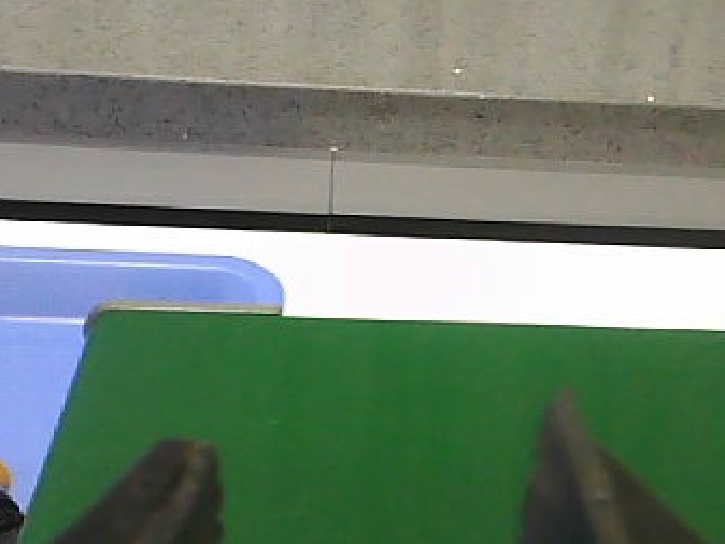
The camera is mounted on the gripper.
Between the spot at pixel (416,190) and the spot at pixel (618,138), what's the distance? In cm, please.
12.0
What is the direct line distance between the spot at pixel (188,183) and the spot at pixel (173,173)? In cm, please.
1.1
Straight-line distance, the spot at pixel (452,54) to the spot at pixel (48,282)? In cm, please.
26.9
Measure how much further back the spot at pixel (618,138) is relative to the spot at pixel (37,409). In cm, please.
10.8
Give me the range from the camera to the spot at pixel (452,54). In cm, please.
63.1
